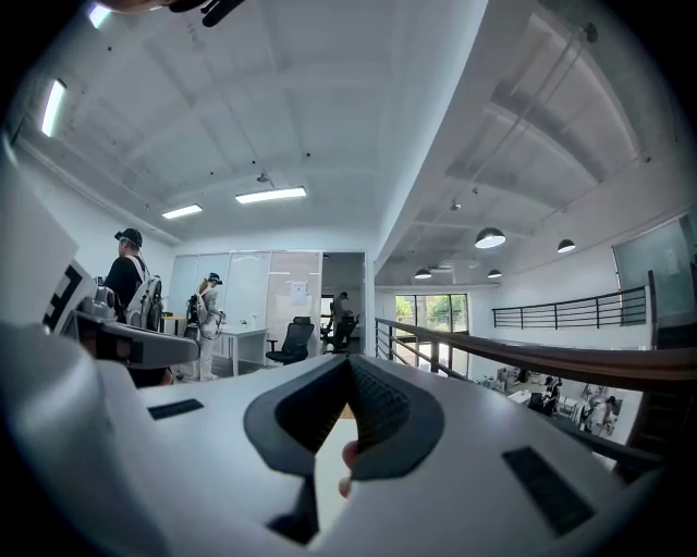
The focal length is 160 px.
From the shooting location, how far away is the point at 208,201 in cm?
298.2

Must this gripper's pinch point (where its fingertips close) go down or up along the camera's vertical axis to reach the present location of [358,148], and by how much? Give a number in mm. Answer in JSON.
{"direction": "up", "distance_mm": 2087}

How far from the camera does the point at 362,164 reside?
8.173 feet

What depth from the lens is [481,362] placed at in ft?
16.162

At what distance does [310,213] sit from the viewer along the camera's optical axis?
11.283 ft

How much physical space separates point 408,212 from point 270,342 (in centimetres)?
262.0

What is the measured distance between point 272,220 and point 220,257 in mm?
1504

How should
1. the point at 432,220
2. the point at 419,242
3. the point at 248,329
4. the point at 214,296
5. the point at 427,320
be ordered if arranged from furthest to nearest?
the point at 427,320 → the point at 419,242 → the point at 432,220 → the point at 248,329 → the point at 214,296

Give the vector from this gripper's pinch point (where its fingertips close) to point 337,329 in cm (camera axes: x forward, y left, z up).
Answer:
(336.1, 25.0, -115.8)

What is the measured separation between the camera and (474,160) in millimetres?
2131

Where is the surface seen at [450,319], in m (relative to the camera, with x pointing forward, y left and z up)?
(5.959, -4.154, -1.867)

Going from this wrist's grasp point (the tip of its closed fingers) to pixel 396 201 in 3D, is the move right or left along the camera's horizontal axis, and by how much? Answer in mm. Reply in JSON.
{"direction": "right", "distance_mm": 550}

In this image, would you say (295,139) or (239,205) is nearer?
(295,139)

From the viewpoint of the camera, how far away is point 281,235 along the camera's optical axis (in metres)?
3.323

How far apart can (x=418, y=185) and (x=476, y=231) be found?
14.267ft

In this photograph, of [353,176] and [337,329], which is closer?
[353,176]

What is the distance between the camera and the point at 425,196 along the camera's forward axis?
1310 mm

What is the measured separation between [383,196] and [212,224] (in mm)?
4151

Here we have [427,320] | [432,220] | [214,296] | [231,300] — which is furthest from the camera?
[427,320]

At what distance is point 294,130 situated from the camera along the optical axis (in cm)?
191.2

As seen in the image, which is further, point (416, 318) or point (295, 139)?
point (416, 318)

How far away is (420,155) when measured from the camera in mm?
993

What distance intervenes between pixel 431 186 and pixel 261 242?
332.8cm

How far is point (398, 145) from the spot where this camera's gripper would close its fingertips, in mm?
2163

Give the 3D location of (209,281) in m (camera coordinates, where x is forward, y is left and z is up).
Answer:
(1.988, 2.049, -0.110)

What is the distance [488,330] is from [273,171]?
877.8 centimetres

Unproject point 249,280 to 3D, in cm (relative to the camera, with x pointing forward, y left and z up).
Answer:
(308.9, 204.4, -13.1)
